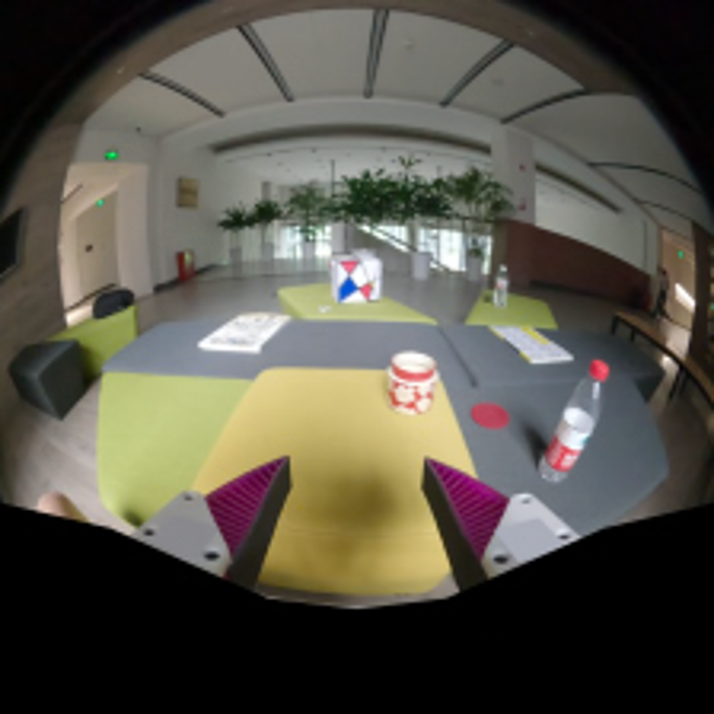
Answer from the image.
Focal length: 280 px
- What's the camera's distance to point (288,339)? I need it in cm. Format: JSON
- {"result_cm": 94.3}
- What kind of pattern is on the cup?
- The cup has a red and white pattern with pale flower-like shapes.
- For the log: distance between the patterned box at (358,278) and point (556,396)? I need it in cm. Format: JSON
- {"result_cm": 99.6}
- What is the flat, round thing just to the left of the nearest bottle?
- It is a flat red disc that looks like a coaster.
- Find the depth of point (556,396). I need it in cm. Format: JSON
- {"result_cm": 61.7}
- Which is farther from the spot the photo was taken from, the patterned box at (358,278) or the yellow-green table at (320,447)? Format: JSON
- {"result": "patterned box"}
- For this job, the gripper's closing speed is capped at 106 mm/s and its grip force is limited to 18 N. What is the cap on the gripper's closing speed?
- The gripper's closing speed is capped at 106 mm/s.
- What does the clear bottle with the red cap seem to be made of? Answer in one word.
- Plastic
